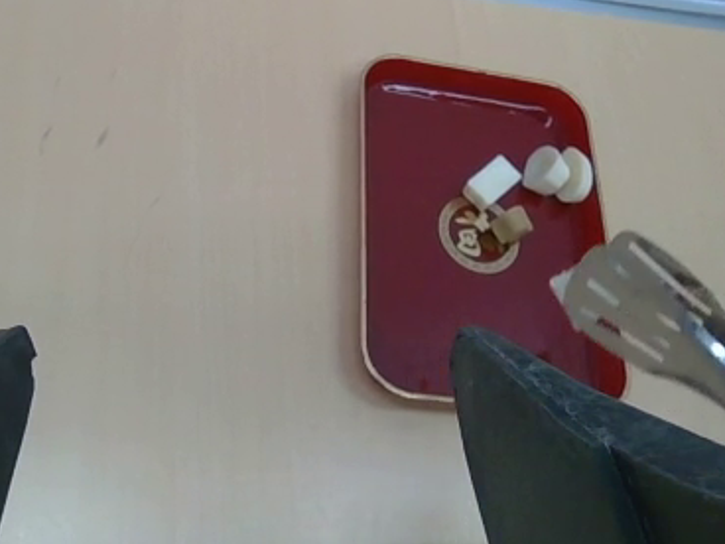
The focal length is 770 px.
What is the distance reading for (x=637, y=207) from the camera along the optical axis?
564 millimetres

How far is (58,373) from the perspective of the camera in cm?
39.5

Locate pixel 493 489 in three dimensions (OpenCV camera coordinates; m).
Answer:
(0.021, 0.036, 0.130)

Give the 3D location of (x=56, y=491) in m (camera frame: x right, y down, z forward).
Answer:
(-0.154, 0.110, 0.372)

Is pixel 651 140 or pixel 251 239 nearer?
pixel 251 239

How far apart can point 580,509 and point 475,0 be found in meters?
0.566

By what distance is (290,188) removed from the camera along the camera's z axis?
1.592ft

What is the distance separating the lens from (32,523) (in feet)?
1.191

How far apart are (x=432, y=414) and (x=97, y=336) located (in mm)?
195

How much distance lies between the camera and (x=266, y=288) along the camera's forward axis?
1.486 ft

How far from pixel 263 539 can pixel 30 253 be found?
0.661ft

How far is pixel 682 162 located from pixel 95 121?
42.2 cm

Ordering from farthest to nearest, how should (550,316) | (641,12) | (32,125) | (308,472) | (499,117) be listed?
1. (641,12)
2. (499,117)
3. (550,316)
4. (32,125)
5. (308,472)

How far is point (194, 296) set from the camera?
0.436 metres

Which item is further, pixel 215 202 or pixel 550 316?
pixel 550 316

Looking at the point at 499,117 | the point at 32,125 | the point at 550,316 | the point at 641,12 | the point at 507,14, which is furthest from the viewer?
the point at 641,12

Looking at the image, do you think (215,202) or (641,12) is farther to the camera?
(641,12)

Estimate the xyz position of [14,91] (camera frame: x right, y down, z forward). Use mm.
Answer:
(-215, -112, 454)

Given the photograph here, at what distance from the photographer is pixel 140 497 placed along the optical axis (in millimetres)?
384

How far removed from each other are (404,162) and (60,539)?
311mm

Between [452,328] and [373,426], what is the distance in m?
0.082

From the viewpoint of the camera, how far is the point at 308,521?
407mm

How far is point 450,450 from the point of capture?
0.448m
